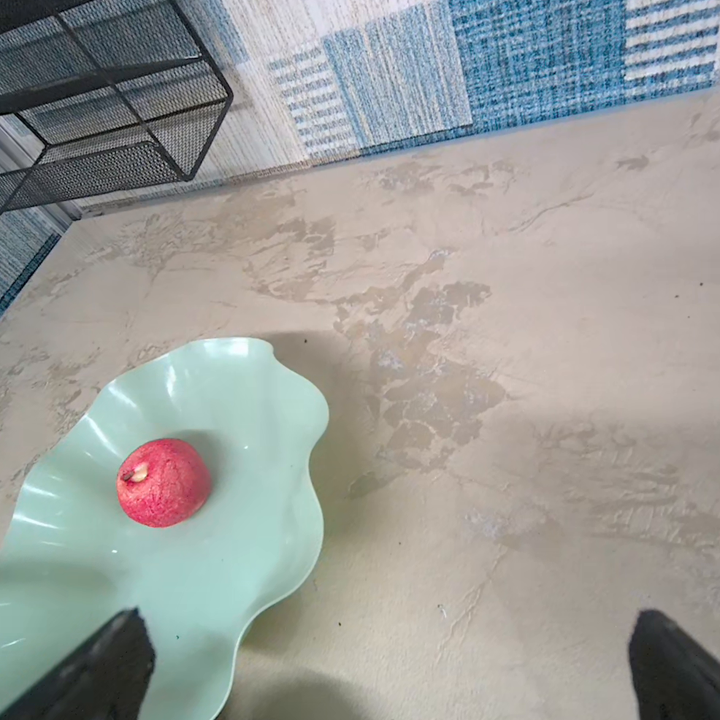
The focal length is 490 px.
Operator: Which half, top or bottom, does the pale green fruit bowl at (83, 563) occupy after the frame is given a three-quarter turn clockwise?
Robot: bottom
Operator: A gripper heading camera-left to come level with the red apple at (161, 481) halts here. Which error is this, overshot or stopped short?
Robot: stopped short
